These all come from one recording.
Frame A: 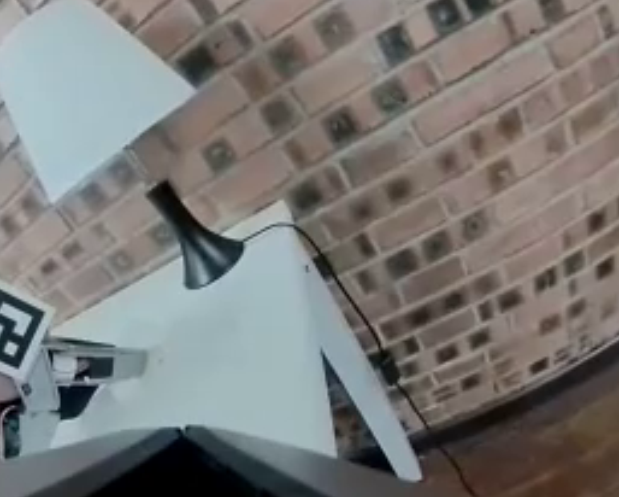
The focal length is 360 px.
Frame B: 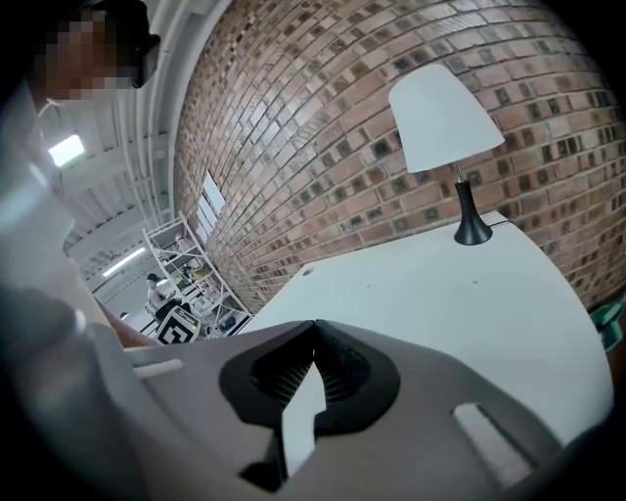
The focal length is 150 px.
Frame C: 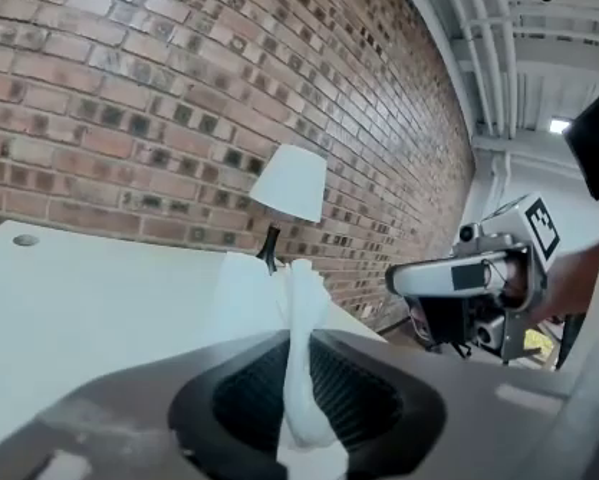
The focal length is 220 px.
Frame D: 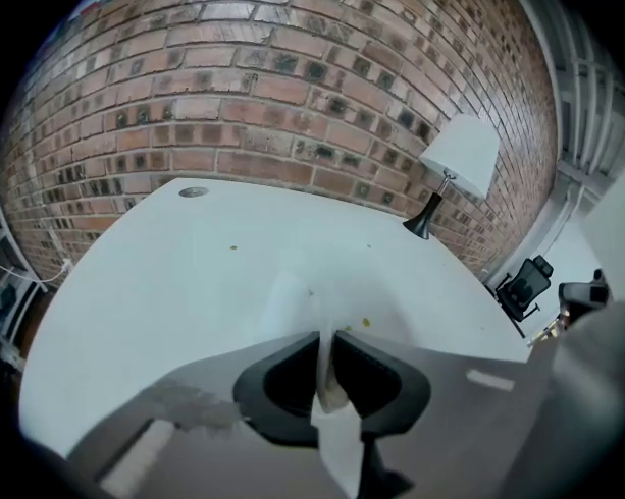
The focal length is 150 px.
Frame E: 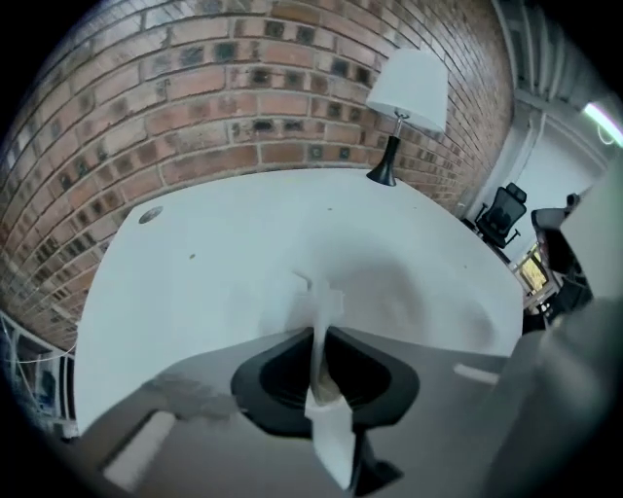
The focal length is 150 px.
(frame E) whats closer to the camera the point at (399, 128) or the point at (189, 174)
point at (189, 174)
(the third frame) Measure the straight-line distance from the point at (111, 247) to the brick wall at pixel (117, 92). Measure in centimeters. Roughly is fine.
36
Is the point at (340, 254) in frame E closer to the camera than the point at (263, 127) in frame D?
yes
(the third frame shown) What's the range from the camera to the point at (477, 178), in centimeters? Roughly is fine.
260
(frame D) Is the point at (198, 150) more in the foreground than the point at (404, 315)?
no
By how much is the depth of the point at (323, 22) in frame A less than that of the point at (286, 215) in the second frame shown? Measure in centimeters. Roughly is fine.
25
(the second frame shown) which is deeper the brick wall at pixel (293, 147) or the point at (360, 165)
brick wall at pixel (293, 147)
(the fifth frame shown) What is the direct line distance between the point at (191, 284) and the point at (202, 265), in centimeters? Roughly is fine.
3
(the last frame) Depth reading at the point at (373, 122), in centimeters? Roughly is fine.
36
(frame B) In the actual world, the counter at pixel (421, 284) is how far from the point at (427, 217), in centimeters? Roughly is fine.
25
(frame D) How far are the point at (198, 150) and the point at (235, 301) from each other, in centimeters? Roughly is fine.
38
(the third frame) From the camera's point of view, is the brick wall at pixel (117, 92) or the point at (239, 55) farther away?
point at (239, 55)
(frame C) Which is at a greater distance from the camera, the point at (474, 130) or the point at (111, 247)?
point at (474, 130)
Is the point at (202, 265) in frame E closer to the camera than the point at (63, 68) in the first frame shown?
yes
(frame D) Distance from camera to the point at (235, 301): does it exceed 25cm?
no
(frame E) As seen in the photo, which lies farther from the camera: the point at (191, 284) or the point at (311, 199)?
point at (311, 199)
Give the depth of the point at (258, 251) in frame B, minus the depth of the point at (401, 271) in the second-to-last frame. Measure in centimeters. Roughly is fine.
79
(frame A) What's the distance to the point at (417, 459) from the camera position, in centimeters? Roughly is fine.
87
